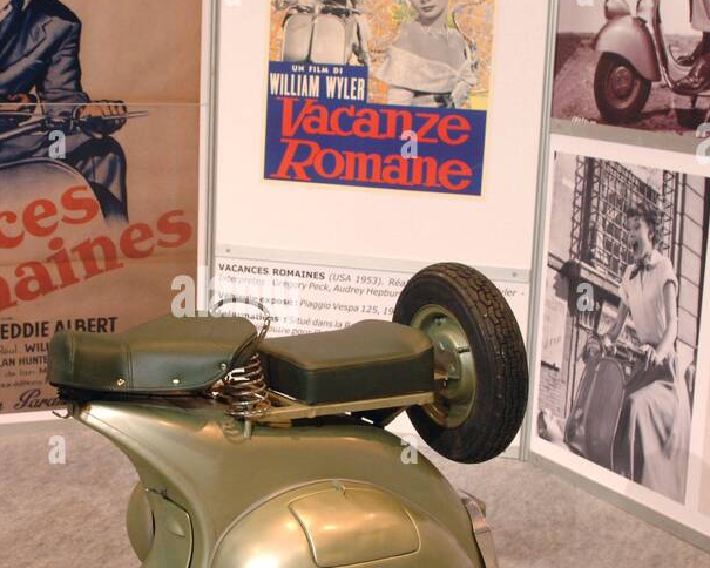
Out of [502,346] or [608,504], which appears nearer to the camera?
[502,346]

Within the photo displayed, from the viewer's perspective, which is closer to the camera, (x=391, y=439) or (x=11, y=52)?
(x=391, y=439)

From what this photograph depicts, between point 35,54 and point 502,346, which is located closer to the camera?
point 502,346

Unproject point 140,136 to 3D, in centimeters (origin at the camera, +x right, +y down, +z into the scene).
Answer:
(-68, -47, 470)

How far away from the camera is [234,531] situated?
2.65 metres

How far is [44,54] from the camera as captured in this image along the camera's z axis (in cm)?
453

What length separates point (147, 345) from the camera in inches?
104

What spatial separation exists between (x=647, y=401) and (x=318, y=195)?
1.18 meters

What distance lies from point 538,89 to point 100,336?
2.15 metres

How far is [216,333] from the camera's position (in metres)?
2.73

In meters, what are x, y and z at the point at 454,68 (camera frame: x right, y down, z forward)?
(0.29, -0.64, 4.49)

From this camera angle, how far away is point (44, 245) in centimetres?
462

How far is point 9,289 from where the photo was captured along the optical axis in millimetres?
4600

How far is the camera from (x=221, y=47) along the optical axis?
466 centimetres

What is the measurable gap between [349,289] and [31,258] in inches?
39.5

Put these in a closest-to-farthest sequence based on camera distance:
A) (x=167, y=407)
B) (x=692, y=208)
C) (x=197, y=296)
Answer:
(x=167, y=407), (x=692, y=208), (x=197, y=296)

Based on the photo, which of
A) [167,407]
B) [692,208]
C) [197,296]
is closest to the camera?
[167,407]

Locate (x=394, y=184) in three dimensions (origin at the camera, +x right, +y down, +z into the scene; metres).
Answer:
(0.12, -0.30, 4.55)

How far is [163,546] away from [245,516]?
0.79ft

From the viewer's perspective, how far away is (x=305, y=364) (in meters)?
2.77

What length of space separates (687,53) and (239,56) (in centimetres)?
138

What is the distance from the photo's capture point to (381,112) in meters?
4.53

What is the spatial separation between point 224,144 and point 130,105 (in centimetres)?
32
